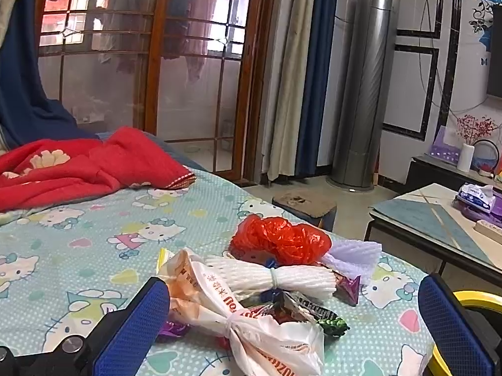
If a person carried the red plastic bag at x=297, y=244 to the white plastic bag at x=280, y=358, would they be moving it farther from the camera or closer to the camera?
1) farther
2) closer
2

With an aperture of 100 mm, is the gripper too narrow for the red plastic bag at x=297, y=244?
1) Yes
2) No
2

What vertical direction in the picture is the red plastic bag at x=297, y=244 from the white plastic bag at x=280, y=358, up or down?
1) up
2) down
1

